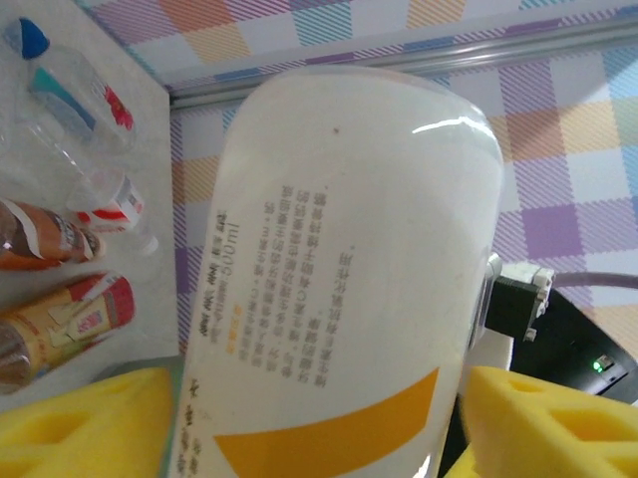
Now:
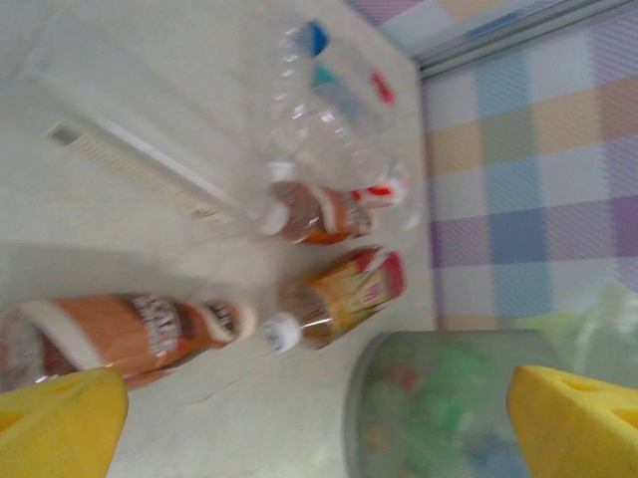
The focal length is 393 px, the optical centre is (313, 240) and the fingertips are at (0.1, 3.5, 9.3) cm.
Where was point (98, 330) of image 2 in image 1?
out of view
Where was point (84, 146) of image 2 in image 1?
out of view
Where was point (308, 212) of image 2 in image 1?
[3, 233]
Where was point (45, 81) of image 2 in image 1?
out of view
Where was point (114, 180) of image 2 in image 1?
out of view
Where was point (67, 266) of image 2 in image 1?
out of view
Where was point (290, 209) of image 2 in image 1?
out of view
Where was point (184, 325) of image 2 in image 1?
out of view
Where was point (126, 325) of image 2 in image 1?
out of view
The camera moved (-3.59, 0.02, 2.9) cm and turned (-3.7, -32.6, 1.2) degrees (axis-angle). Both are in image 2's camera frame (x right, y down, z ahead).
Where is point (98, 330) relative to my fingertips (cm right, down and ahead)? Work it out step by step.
Match in image 1: out of view, so can't triangulate
Depth: about 19.6 cm
Right of the camera = (x - centre x) * depth / focal length = (98 - 313) * 19.6 / 393 = -10.7 cm
Down from the camera = (y - centre y) * depth / focal length = (330 - 240) * 19.6 / 393 = 4.5 cm
Offset = (right, down, depth) - fingertips = (-10.7, 4.5, 19.6) - (0.1, 3.5, 9.3) = (-10.8, 1.0, 10.3) cm
Between the fingers? no
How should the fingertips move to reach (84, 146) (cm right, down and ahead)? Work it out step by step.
Match in image 1: out of view, so can't triangulate
Depth: about 22.8 cm
Right of the camera: about -13.5 cm
Down from the camera: about -5.5 cm
Offset = (right, down, depth) - fingertips = (-13.5, -5.5, 22.8) - (0.1, 3.5, 9.3) = (-13.6, -9.0, 13.5) cm
Between the fingers? no
